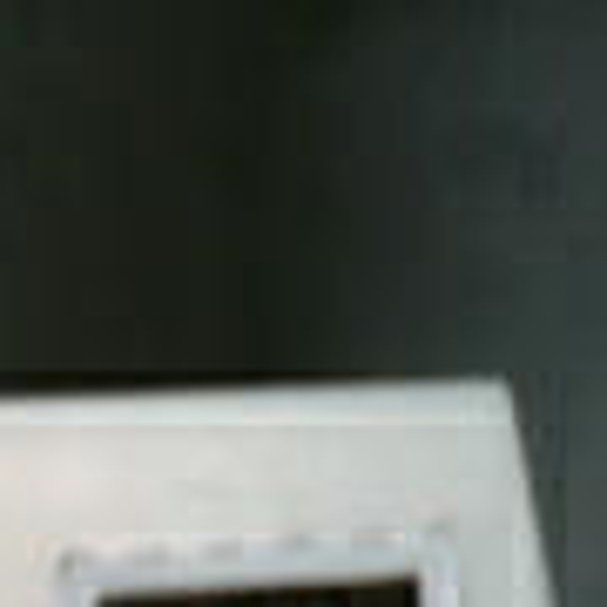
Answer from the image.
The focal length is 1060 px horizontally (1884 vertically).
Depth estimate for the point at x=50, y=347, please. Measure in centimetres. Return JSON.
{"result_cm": 13.6}
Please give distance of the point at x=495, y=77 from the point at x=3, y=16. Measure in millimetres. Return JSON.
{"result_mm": 58}
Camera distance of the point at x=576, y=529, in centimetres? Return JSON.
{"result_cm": 13.6}
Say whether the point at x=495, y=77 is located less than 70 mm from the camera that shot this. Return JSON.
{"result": false}
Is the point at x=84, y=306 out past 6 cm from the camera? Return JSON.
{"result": true}
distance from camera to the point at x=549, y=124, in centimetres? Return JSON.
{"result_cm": 12.6}
